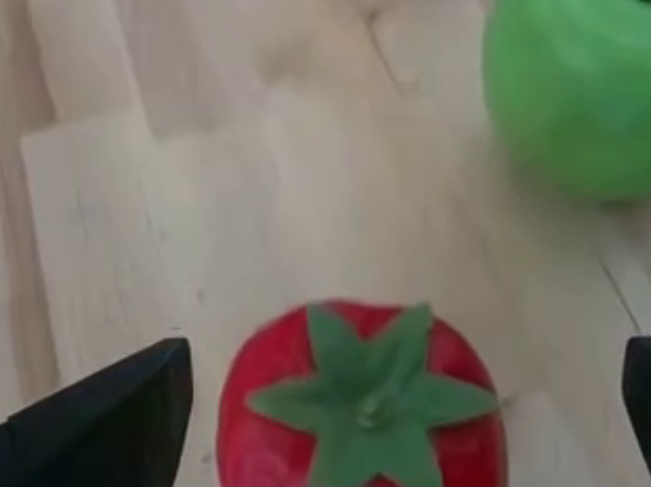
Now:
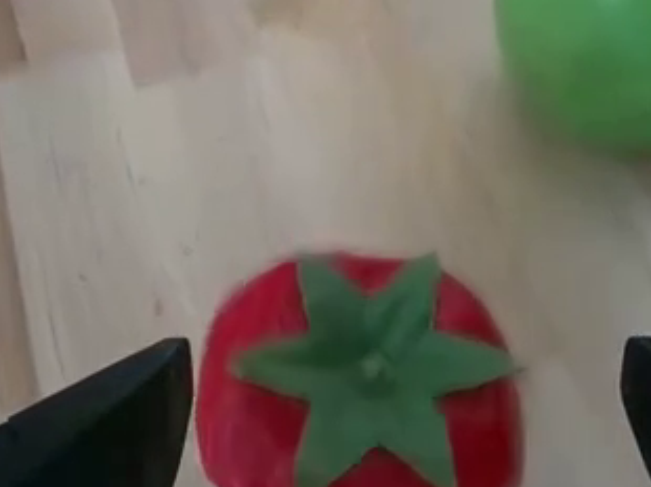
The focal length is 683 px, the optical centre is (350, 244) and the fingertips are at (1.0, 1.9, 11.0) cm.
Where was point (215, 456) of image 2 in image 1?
[233, 483]
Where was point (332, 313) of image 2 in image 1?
[337, 357]
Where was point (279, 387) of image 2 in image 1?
[291, 422]
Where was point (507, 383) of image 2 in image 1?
[493, 416]
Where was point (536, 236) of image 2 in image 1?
[525, 280]
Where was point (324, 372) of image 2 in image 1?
[330, 409]
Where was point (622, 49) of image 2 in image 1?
[597, 115]
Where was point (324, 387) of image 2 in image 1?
[330, 422]
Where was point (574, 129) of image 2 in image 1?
[556, 182]
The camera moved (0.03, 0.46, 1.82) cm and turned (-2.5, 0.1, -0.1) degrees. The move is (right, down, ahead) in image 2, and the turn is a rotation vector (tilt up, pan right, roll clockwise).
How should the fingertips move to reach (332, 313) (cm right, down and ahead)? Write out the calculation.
Same point in image 1: (337, 357)
Lens distortion: small
Without the rotation = (337, 357) rotated by (2.5, -0.1, 0.1) degrees = (336, 327)
Shift in y = 327 - 313 = 14 px
Pixels from centre = 327 - 244 = 83 px
Depth = (focal length * move down - pixels from centre * move ahead) / shift = (683 * 0.46 - 83 * 1.82) / 14 = (314.18 - 151.06) / 14 = 163.12 / 14 = 11.7 cm
Right of the camera = (x - centre x) * depth / focal length = (332 - 350) * 11.7 / 683 = -0.3 cm
Down from the camera = (y - centre y) * depth / focal length = (313 - 244) * 11.7 / 683 = 1.2 cm
From the fingertips = (right, down, depth) - fingertips = (-0.3, 1.2, 11.7) - (1.0, 1.9, 11.0) = (-1.3, -0.7, 0.7) cm
Between the fingers? maybe
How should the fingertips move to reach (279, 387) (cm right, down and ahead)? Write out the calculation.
Same point in image 1: (291, 422)
Lens distortion: small
Without the rotation = (291, 422) rotated by (2.5, -0.1, 0.1) degrees = (290, 390)
Shift in x = 290 - 279 = 11 px
Pixels from centre = 290 - 350 = -60 px
Depth = (focal length * move right - pixels from centre * move ahead) / shift = (683 * 0.03 - (-60) * 1.82) / 11 = (20.49 - (-109.2)) / 11 = 129.69 / 11 = 11.8 cm
Right of the camera = (x - centre x) * depth / focal length = (279 - 350) * 11.8 / 683 = -1.2 cm
Down from the camera = (y - centre y) * depth / focal length = (387 - 244) * 11.8 / 683 = 2.5 cm
From the fingertips = (right, down, depth) - fingertips = (-1.2, 2.5, 11.8) - (1.0, 1.9, 11.0) = (-2.2, 0.6, 0.8) cm
Between the fingers? maybe
